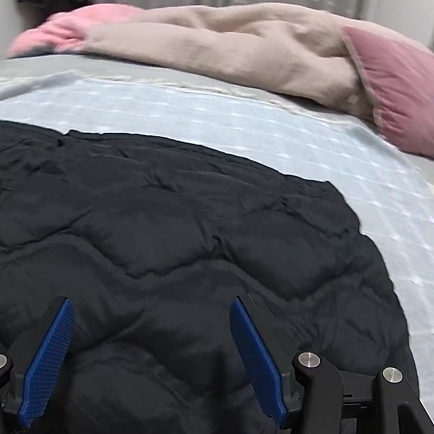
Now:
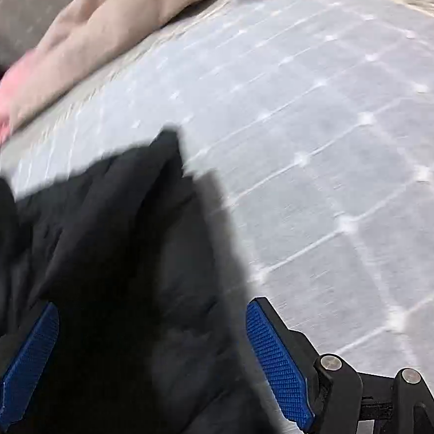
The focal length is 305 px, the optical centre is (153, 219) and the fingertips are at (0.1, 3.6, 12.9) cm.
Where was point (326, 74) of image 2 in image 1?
[399, 234]
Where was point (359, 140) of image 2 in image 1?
[409, 289]
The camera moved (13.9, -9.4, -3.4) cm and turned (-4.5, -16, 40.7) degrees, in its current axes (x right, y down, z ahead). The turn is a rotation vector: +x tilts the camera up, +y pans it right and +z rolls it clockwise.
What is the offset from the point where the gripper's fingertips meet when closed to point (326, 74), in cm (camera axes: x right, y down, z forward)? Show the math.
Same point in image 1: (399, 234)
Lens distortion: too large to triangulate
Depth ≈ 22.3 cm
Right of the camera ≈ 15.8 cm
Down from the camera ≈ -13.3 cm
Offset = (right, down, depth) - fingertips = (15.8, -13.3, 22.3) - (0.1, 3.6, 12.9) = (15.7, -16.9, 9.4) cm
Between the fingers? no
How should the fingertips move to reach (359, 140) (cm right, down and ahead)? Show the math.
Same point in image 1: (409, 289)
Lens distortion: too large to triangulate
Depth ≈ 17.2 cm
Right of the camera ≈ 14.4 cm
Down from the camera ≈ -5.5 cm
Offset = (right, down, depth) - fingertips = (14.4, -5.5, 17.2) - (0.1, 3.6, 12.9) = (14.3, -9.1, 4.3) cm
Between the fingers? no
